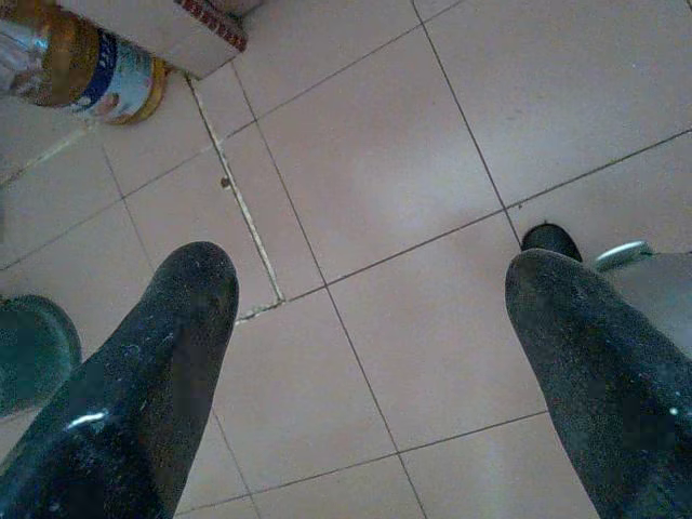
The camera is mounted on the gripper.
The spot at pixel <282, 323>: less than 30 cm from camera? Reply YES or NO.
NO.

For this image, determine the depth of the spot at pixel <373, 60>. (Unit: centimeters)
63.2 cm.

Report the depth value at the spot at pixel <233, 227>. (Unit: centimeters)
72.2 cm.

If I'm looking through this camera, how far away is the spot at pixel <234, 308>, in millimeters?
99 mm.

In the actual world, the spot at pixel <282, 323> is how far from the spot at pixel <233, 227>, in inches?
7.0 in.

